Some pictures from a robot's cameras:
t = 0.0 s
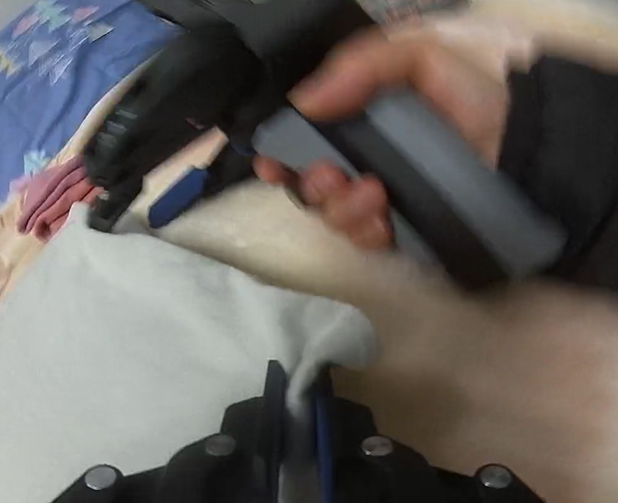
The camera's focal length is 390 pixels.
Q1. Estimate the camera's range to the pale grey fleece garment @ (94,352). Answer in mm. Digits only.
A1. 174

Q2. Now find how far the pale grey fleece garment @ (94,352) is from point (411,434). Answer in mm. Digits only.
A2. 157

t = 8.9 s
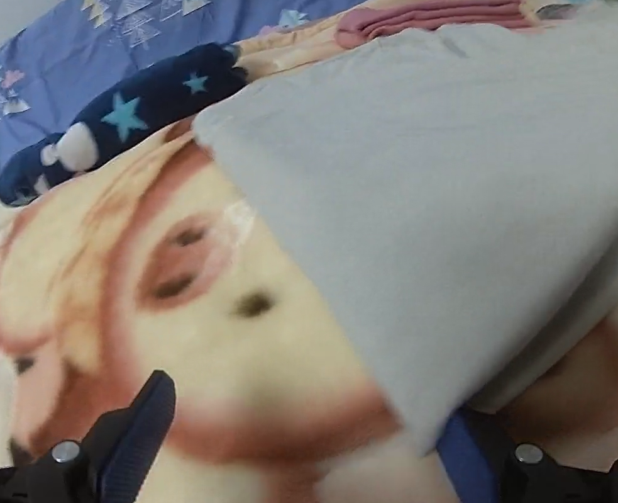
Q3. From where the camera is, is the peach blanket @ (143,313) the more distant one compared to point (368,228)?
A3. yes

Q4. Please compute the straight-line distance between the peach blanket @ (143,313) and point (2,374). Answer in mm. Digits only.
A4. 119

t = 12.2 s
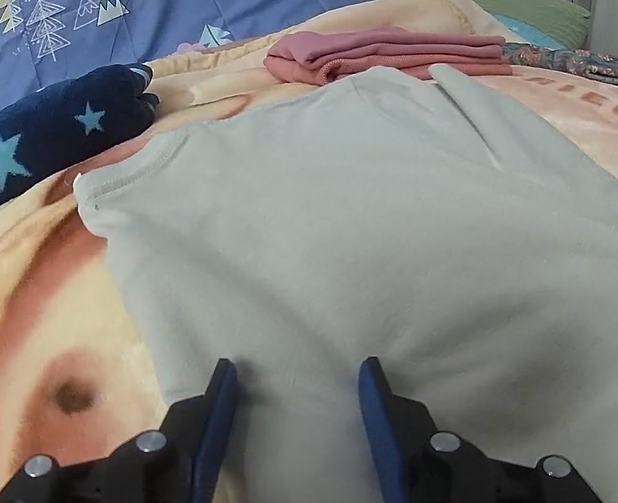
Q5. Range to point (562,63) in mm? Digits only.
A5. 336

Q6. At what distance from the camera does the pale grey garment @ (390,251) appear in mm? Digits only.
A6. 142

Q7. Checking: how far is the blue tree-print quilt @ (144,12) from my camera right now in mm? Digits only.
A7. 746

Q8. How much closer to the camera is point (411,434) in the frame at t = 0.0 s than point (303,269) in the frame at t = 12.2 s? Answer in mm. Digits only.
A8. 26

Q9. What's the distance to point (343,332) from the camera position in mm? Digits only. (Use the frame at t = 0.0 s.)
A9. 125

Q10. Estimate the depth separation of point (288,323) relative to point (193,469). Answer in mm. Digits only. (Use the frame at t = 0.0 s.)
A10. 67

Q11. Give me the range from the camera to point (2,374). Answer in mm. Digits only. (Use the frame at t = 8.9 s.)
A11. 179

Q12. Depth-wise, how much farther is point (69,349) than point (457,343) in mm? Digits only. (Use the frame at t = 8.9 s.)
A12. 76

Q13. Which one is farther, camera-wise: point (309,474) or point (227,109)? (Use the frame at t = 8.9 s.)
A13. point (227,109)

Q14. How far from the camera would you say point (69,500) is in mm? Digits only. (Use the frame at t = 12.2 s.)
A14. 57

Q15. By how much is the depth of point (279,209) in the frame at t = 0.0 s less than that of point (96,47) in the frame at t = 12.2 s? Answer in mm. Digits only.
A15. 507

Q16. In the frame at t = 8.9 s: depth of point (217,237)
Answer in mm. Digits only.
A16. 201

